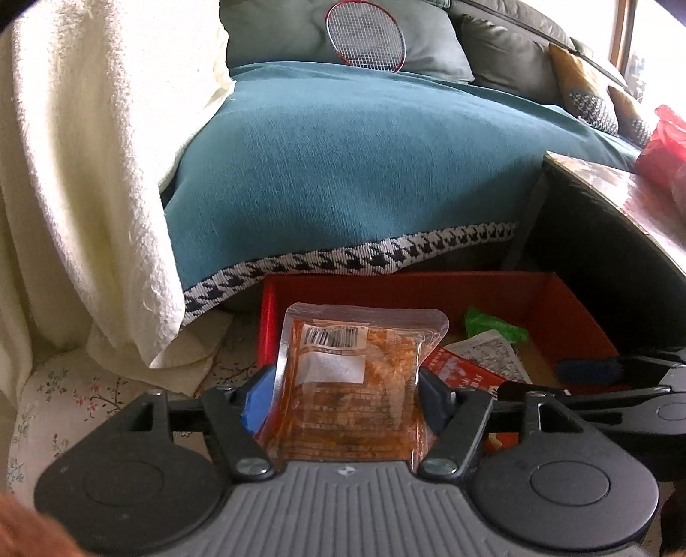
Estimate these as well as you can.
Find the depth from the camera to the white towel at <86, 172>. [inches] Around 4.8 inches.
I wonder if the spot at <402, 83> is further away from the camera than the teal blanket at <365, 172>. yes
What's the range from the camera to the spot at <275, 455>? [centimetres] Somewhere near 12.4 centimetres.
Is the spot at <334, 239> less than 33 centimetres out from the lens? yes
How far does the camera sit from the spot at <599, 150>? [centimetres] That's 35.8 centimetres.
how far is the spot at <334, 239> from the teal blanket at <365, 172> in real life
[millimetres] Just about 53 millimetres.
